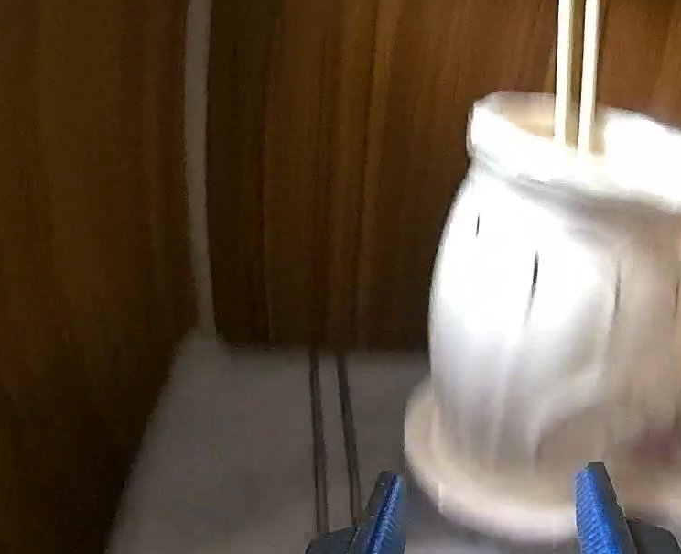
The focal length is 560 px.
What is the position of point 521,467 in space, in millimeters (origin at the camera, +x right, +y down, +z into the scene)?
(61, 66, 180)

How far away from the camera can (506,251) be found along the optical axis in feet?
0.506

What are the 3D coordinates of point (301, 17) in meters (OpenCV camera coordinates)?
(-0.037, -0.184, 0.375)

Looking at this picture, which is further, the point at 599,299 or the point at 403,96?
the point at 403,96

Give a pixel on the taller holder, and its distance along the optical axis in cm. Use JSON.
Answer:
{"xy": [548, 289], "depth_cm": 14.6}

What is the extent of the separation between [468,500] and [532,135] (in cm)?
13.7

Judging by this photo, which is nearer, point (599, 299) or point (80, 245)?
point (599, 299)

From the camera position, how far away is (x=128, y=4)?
0.310 metres

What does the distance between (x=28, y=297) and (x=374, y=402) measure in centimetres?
19.9

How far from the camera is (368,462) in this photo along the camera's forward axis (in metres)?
0.239

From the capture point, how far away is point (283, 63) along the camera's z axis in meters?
0.395

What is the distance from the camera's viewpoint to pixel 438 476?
0.680 feet

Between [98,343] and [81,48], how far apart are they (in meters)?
0.183

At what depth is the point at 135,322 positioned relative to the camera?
0.397 metres

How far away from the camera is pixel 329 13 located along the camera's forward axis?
0.370 m

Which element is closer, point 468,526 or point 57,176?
point 468,526

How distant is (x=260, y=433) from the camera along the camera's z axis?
25.6cm

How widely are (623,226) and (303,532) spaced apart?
0.164m
